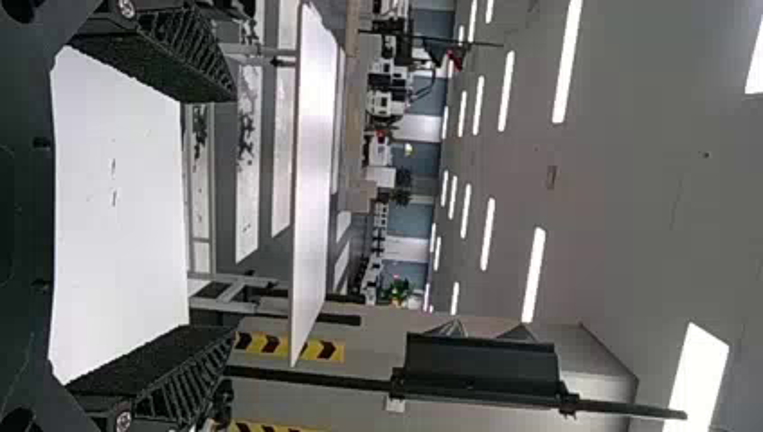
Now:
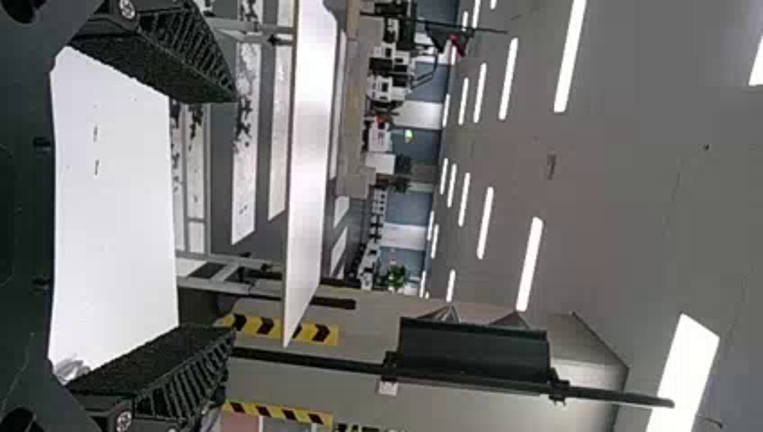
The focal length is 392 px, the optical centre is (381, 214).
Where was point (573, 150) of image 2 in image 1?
[573, 160]
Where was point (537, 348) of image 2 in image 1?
[545, 361]
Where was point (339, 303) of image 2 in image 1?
[344, 319]
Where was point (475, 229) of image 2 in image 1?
[478, 241]
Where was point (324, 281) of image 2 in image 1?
[329, 297]
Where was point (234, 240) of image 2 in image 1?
[239, 258]
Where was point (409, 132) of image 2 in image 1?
[409, 145]
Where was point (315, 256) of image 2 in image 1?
[320, 270]
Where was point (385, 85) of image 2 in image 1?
[384, 100]
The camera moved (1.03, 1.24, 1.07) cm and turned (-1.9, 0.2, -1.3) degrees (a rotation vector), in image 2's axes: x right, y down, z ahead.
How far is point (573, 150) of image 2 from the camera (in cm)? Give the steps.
Same point in image 1: (573, 160)
Lens distortion: small
Without the rotation = (573, 160) rotated by (1.9, -0.2, 1.3) degrees = (574, 151)
Parallax in x = 574 - 573 = 1 px, too small to triangulate
Depth by eye ≈ 369.2 cm
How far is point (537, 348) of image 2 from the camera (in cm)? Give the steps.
Same point in image 1: (545, 361)
Lens distortion: small
Without the rotation = (545, 361) rotated by (1.9, -0.2, 1.3) degrees = (538, 350)
Parallax in y = 350 - 348 = 2 px, too small to triangulate
Depth by eye ≈ 182.9 cm
